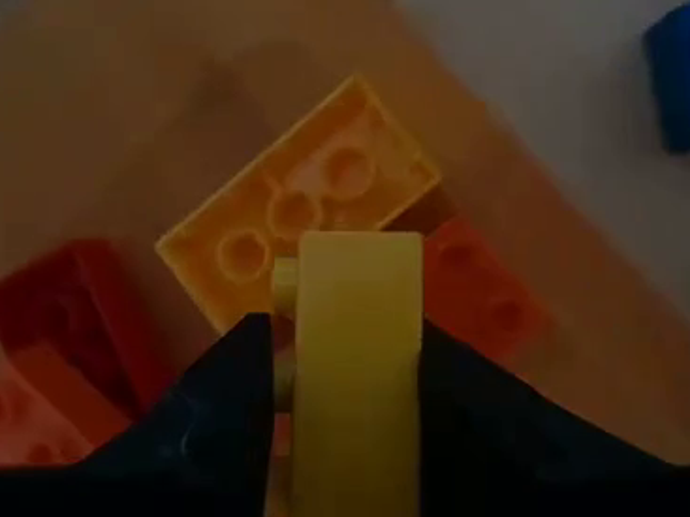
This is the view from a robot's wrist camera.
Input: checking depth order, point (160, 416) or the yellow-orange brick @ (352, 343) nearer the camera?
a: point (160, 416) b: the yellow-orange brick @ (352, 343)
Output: a
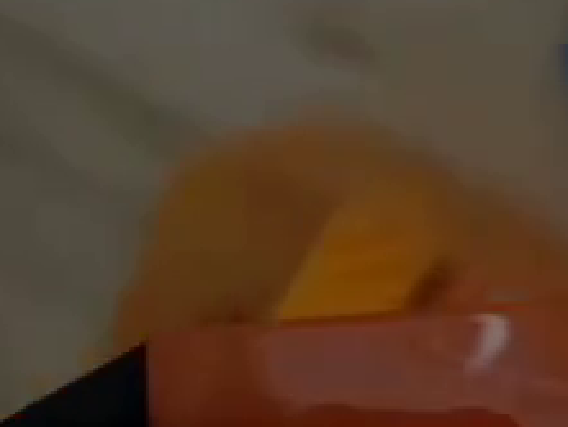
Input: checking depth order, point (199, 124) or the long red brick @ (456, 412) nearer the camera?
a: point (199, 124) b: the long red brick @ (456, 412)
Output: b
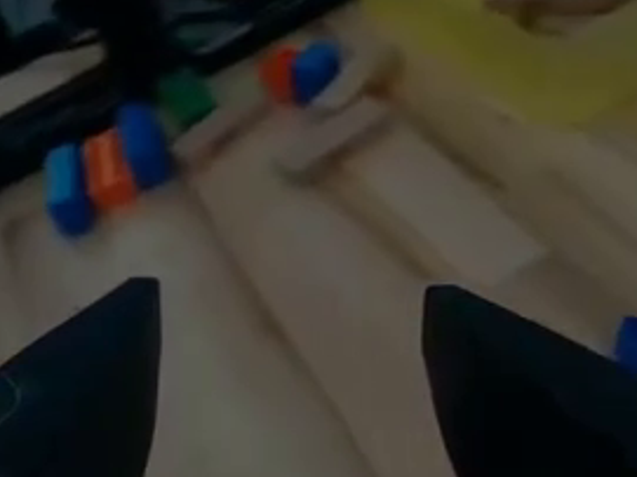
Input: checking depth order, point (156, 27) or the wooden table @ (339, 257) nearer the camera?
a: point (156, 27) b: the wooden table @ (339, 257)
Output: b
